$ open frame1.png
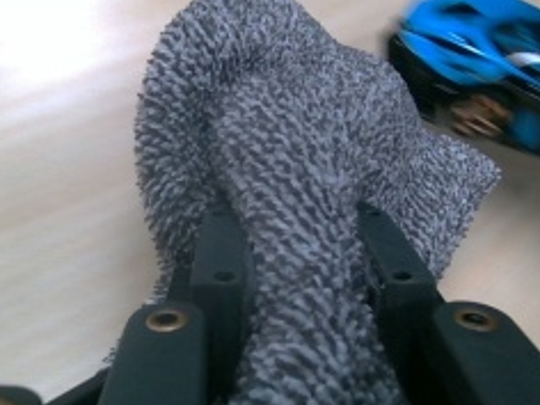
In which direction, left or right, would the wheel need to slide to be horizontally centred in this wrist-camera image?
Left.
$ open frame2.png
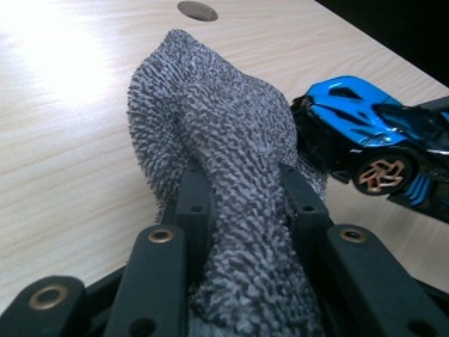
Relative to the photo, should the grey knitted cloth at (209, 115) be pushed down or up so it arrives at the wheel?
Down.
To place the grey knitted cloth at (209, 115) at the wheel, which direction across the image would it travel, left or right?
Right.
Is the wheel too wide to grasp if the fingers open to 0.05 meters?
No.
